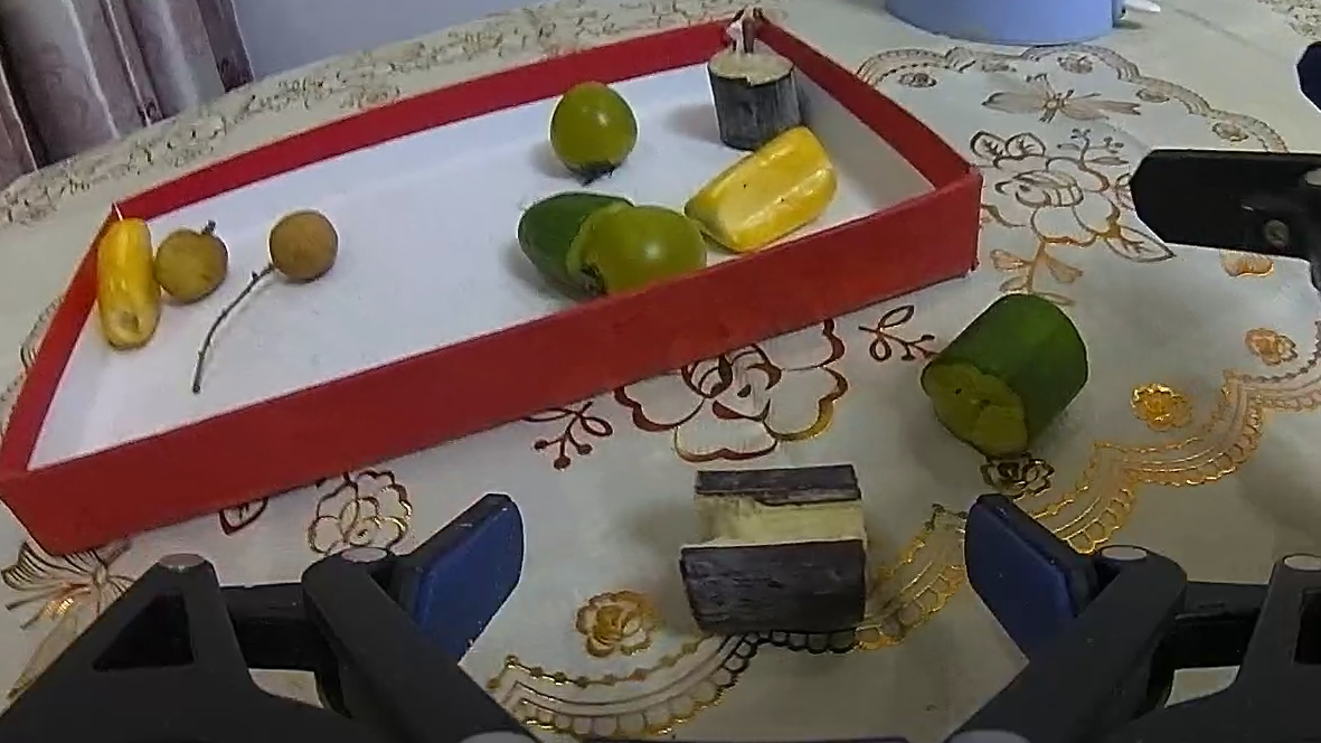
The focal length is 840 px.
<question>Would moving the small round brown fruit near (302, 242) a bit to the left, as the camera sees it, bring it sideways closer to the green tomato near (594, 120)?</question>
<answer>no</answer>
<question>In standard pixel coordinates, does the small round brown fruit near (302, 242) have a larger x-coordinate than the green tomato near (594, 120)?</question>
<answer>no</answer>
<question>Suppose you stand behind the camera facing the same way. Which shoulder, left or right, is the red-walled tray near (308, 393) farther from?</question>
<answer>right</answer>
